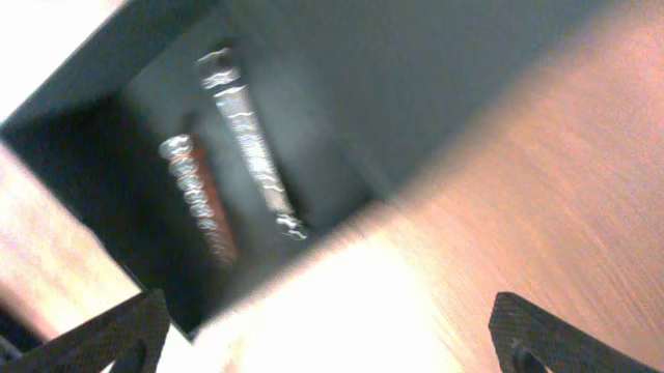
I want to know how far the spot at column 559, row 213 is from the camera.
1) 0.15 m
2) 0.30 m
3) 0.07 m
4) 0.04 m
2
Does the spot at column 426, row 305 or the spot at column 358, row 134 sit farther from the camera?
1) the spot at column 358, row 134
2) the spot at column 426, row 305
2
Is the spot at column 635, row 23 nearer to the point the photo was taken from than the spot at column 73, row 236?
1) No
2) Yes
2
how far between the spot at column 358, row 134 and the spot at column 73, row 236
1) 0.42 m
2) 0.29 m
2
How much deeper does the spot at column 314, row 222 sit in the image than the spot at column 497, row 65?
1) 0.07 m
2) 0.11 m
3) 0.05 m
4) 0.03 m
3
Measure how far the spot at column 497, row 65 and the spot at column 314, row 222 are from each other.
1) 0.29 m
2) 0.09 m
3) 0.13 m
4) 0.19 m
4
What is the true 3D distance from the spot at column 635, row 23 to the spot at column 426, row 305?
1) 0.29 m
2) 0.54 m
3) 0.15 m
1
